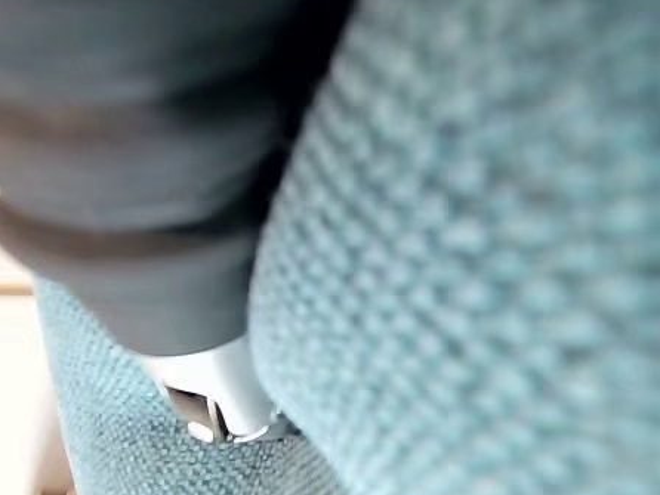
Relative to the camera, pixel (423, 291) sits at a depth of 2.4 inches.
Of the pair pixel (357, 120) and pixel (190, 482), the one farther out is pixel (190, 482).
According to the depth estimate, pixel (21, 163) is 3.0 inches from the camera.
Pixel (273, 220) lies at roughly 3.2 inches from the camera.
